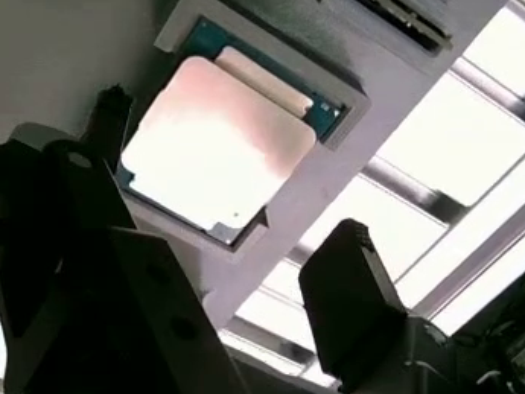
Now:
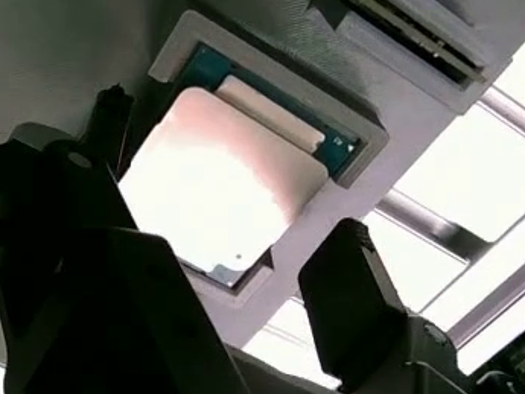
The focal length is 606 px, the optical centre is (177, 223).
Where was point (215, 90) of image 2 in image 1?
[214, 59]
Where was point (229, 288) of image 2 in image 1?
[227, 245]
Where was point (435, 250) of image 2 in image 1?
[418, 214]
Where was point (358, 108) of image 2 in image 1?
[343, 77]
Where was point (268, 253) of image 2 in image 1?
[263, 212]
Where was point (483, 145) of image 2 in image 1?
[459, 114]
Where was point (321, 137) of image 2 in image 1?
[310, 102]
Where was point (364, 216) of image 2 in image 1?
[350, 181]
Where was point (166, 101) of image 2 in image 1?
[170, 69]
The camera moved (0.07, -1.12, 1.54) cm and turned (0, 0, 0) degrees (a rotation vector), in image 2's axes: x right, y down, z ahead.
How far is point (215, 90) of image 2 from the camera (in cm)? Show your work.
Same point in image 1: (214, 59)
Lens distortion: small
Without the rotation = (214, 59) rotated by (0, 0, 0) degrees = (214, 59)
Shift in y = 59 - 90 = -31 px
Pixels from centre = 59 - 223 = -164 px
Depth = (focal length * move down - pixels from centre * move ahead) / shift = (606 * (-1.12) - (-164) * 1.54) / (-31) = (-678.72 - (-252.56)) / (-31) = -426.16 / (-31) = 13.7 cm
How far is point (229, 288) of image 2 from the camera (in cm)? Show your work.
Same point in image 1: (227, 245)
Lens distortion: small
Without the rotation = (227, 245) rotated by (0, 0, 0) degrees = (227, 245)
Shift in y = 245 - 288 = -43 px
Pixels from centre = 245 - 223 = 22 px
Depth = (focal length * move down - pixels from centre * move ahead) / shift = (606 * (-1.12) - 22 * 1.54) / (-43) = (-678.72 - 33.88) / (-43) = -712.6 / (-43) = 16.6 cm
